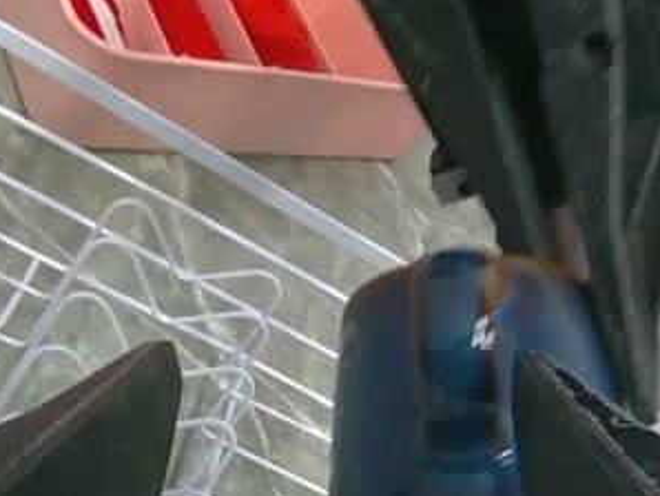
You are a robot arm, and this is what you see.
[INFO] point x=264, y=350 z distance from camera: 18.8 inches.
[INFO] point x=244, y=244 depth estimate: 19.5 inches.
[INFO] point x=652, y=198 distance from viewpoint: 8.3 inches.
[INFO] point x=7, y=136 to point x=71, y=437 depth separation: 14.4 inches.
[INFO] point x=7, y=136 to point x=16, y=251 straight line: 2.9 inches.
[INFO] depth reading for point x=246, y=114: 20.1 inches.
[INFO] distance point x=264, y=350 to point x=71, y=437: 14.9 inches.
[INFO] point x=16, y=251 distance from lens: 16.8 inches.
